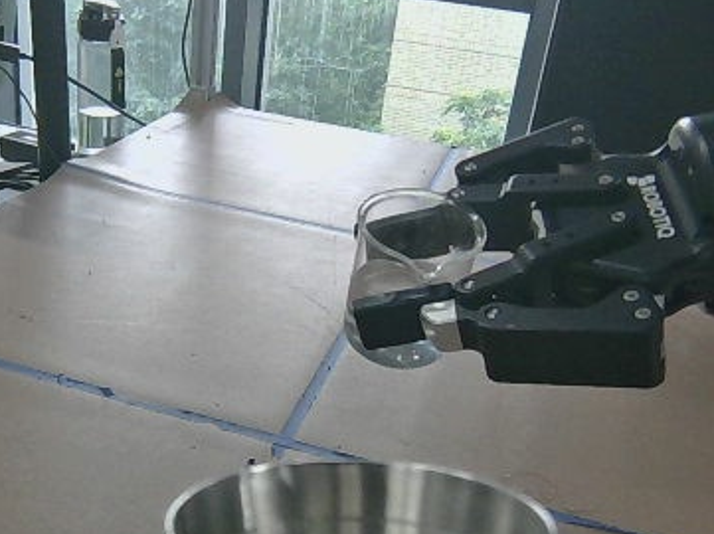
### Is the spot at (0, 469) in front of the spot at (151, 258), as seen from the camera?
yep

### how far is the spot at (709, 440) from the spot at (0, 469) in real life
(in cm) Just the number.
51.1

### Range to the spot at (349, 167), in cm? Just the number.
120.6

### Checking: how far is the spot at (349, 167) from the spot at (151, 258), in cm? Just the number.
40.2

